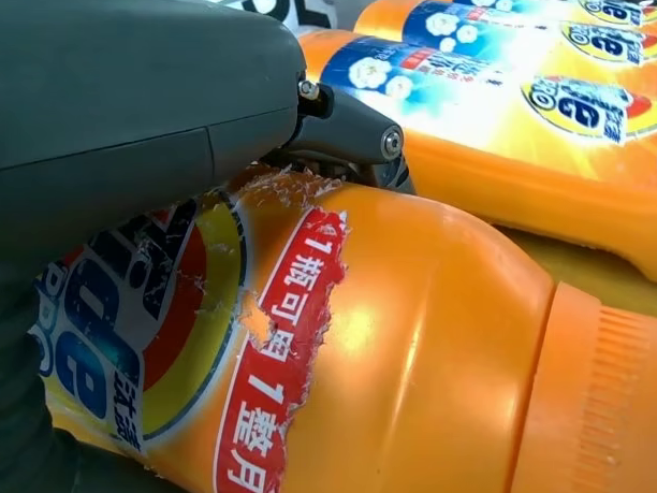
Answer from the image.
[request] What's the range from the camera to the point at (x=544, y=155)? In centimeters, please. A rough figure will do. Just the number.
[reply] 17
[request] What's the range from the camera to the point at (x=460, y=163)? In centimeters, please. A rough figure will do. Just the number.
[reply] 18
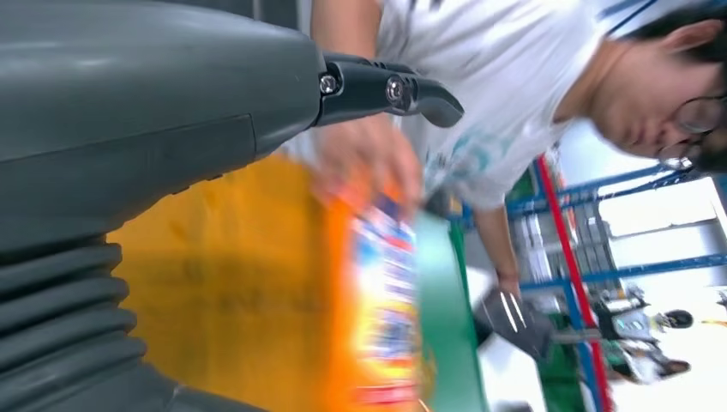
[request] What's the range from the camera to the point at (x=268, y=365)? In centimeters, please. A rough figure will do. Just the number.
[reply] 28
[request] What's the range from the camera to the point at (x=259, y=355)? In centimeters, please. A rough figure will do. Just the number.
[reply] 28
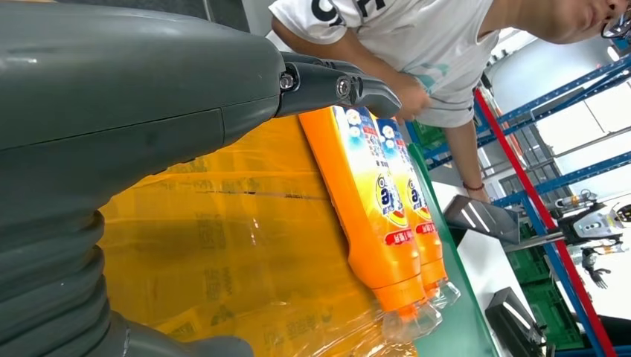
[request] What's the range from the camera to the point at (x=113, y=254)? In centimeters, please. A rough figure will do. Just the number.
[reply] 18
